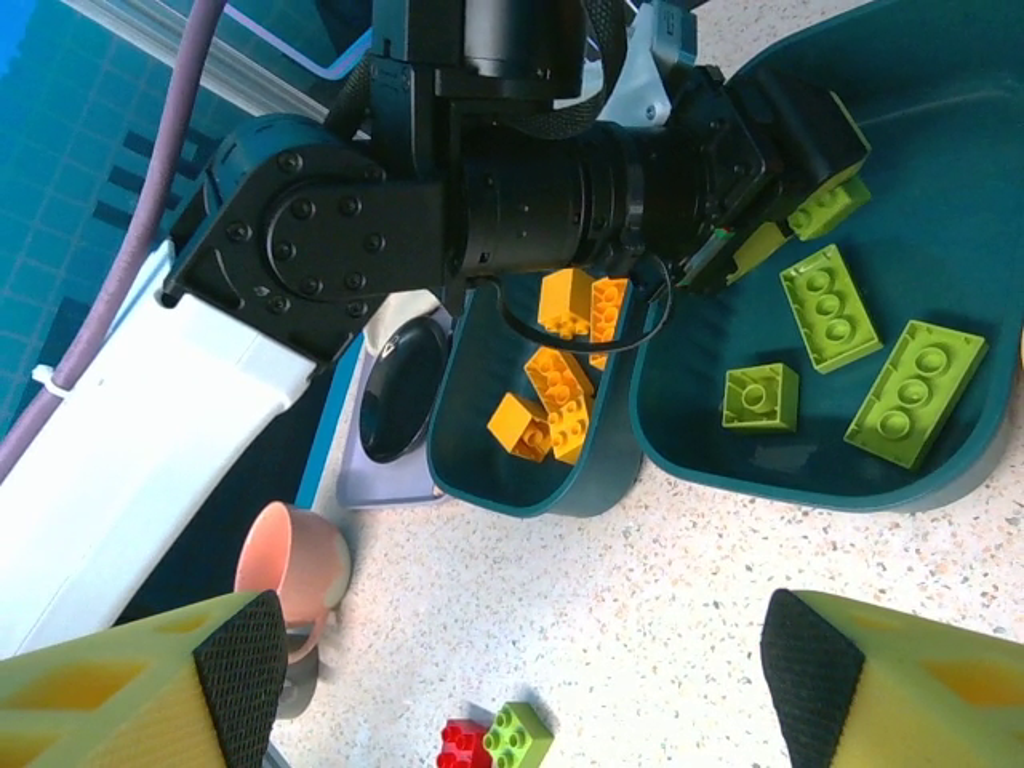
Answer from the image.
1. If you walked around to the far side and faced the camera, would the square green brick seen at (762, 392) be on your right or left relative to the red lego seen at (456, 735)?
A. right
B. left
B. left
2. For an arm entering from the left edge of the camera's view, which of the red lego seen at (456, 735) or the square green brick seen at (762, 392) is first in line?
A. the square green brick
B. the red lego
B. the red lego
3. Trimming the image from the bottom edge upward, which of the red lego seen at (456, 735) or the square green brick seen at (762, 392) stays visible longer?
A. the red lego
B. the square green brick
B. the square green brick
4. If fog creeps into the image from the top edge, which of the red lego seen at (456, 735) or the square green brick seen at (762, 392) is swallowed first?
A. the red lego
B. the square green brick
B. the square green brick
